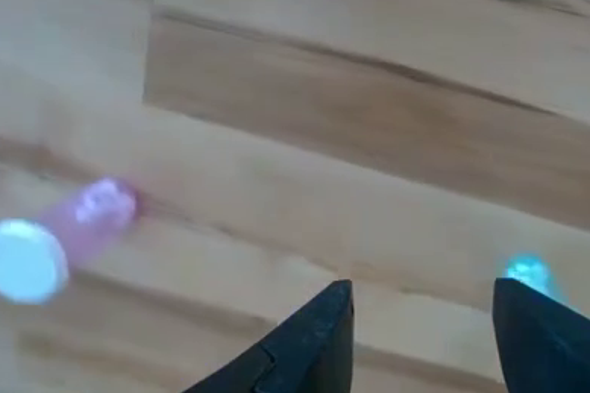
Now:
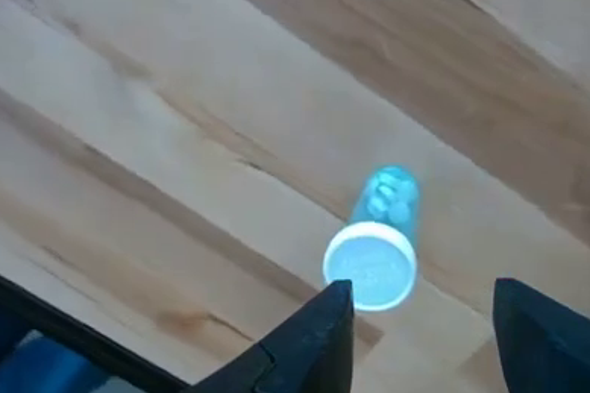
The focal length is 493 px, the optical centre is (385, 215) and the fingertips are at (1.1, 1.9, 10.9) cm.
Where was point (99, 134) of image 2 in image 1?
[261, 305]
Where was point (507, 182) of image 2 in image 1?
out of view
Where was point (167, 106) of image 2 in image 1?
[318, 268]
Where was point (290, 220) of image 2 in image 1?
[444, 325]
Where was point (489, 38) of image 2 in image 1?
[573, 134]
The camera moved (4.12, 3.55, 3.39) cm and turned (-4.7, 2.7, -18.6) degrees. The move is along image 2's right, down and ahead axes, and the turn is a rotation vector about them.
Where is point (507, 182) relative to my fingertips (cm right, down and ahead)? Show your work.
In image 1: out of view, so can't triangulate
Estimated depth ~ 18.6 cm
Right of the camera = (x - centre x) * depth / focal length = (507 - 385) * 18.6 / 493 = 4.6 cm
Down from the camera = (y - centre y) * depth / focal length = (182 - 215) * 18.6 / 493 = -1.2 cm
From the fingertips = (right, down, depth) - fingertips = (4.6, -1.2, 18.6) - (1.1, 1.9, 10.9) = (3.5, -3.1, 7.7) cm
Would closing now pinch that exact spot? no
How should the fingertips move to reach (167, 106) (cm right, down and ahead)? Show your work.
In image 1: (318, 268)
Lens distortion: small
Corrected for the turn = (318, 268) rotated by (4.7, -2.7, 18.6) degrees = (288, 200)
Shift in x = 288 - 167 = 121 px
Pixels from centre = 288 - 385 = -97 px
Depth = (focal length * move right - pixels from centre * move ahead) / shift = (493 * 4.12 - (-97) * 3.39) / 121 = (2031.16 - (-328.83)) / 121 = 2359.99 / 121 = 19.5 cm
Right of the camera = (x - centre x) * depth / focal length = (167 - 385) * 19.5 / 493 = -8.6 cm
Down from the camera = (y - centre y) * depth / focal length = (106 - 215) * 19.5 / 493 = -4.3 cm
From the fingertips = (right, down, depth) - fingertips = (-8.6, -4.3, 19.5) - (1.1, 1.9, 10.9) = (-9.7, -6.2, 8.6) cm
Would closing now pinch that exact spot? no
